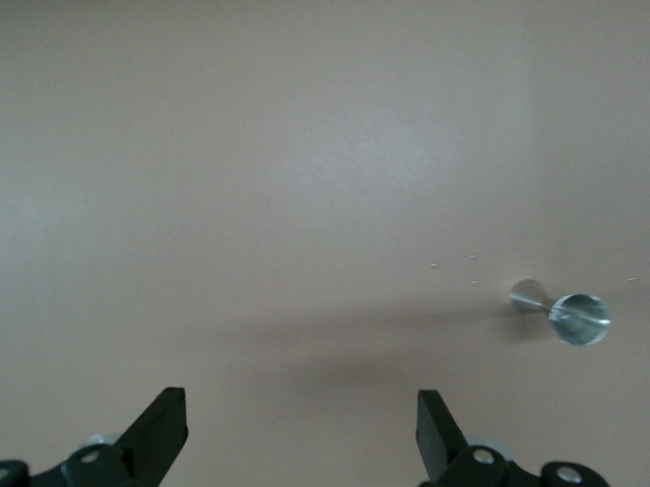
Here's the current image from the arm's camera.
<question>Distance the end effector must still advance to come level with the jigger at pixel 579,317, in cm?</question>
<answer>About 19.4cm, forward only.</answer>
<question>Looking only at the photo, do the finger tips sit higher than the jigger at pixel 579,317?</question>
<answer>No.</answer>
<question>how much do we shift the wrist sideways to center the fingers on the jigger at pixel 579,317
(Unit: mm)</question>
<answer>Around 241mm right.</answer>
